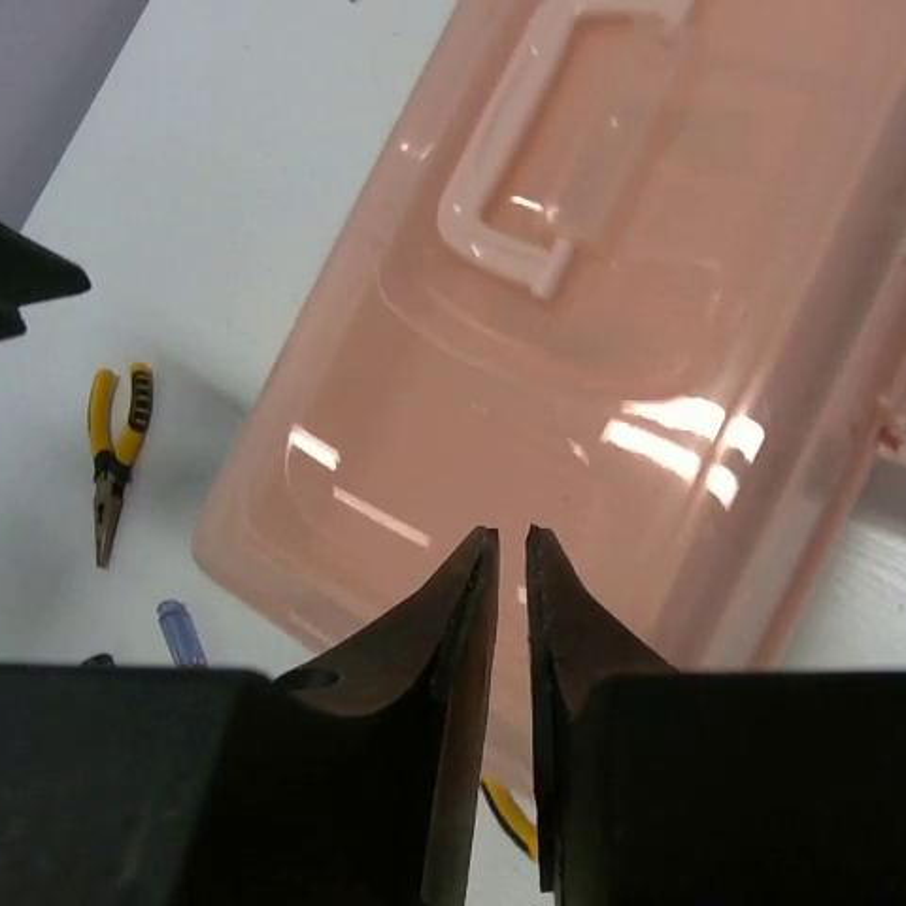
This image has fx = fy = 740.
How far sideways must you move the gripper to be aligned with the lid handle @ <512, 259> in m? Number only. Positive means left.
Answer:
+0.005
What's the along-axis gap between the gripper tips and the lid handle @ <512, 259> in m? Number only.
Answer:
0.127
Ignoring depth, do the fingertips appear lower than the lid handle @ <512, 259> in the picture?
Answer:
yes
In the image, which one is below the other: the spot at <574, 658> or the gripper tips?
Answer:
the spot at <574, 658>
